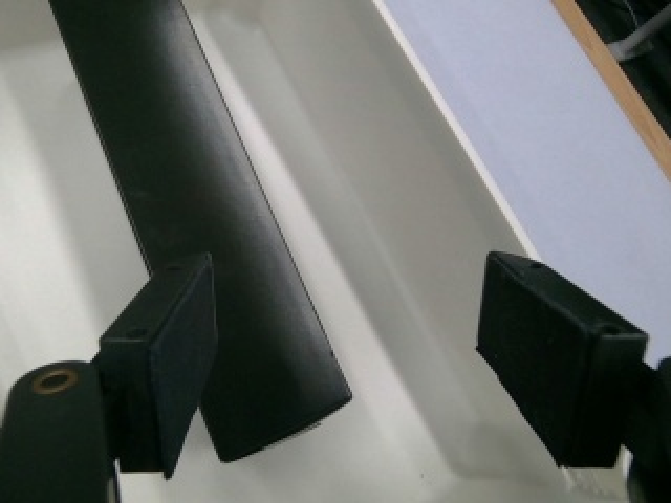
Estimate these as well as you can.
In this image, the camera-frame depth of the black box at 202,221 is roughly 15.7 cm.
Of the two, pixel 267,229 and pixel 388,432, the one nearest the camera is pixel 267,229.
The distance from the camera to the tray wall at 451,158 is 18.4 cm.
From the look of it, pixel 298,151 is 24.4 cm from the camera.
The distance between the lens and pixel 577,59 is 35.5 cm.
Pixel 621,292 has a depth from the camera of 29.8 cm.
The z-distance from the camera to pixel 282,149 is 24.2 cm.
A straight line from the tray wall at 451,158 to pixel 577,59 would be 24.5 cm long.
